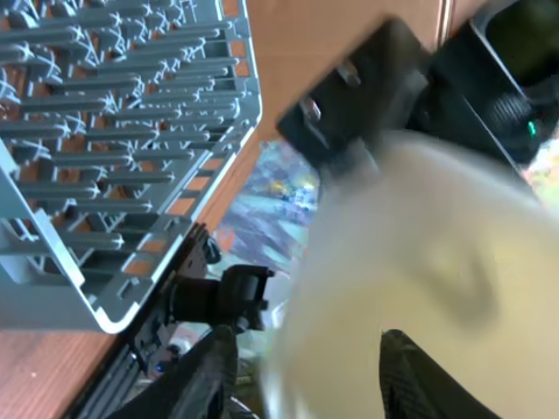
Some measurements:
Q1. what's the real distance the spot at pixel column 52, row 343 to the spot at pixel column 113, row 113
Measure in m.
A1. around 0.250 m

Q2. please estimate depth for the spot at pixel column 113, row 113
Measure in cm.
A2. around 44.6 cm

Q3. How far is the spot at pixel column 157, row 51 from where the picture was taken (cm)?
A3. around 48.4 cm

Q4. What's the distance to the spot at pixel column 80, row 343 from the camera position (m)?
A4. around 0.417 m

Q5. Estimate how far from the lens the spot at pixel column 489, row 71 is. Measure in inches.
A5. around 6.1 in

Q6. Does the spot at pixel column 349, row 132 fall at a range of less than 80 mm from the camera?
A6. nope

